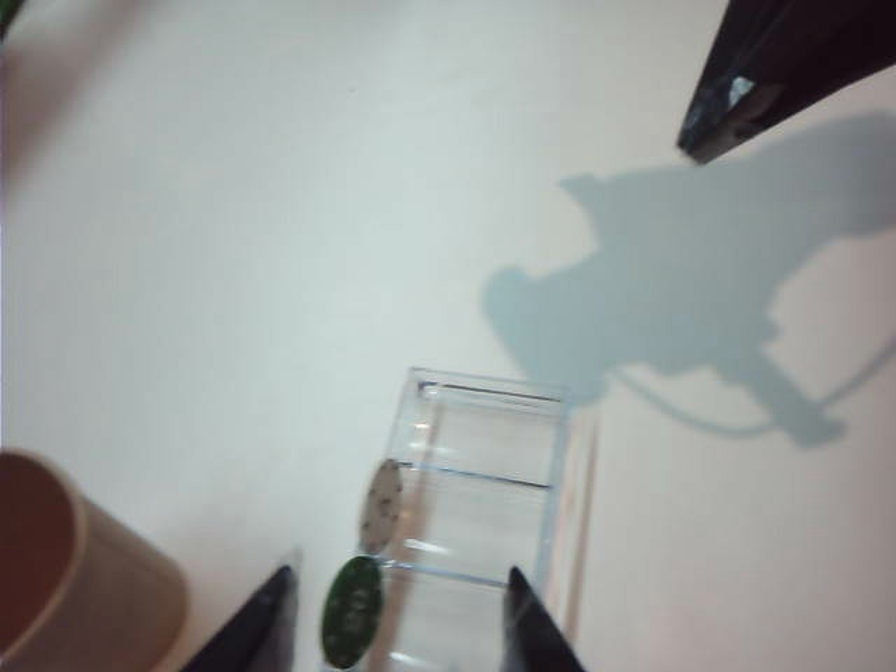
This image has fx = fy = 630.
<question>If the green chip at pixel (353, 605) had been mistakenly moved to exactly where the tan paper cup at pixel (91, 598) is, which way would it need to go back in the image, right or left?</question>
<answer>Right</answer>
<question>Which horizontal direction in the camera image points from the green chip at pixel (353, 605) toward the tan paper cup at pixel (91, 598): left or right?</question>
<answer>Left</answer>
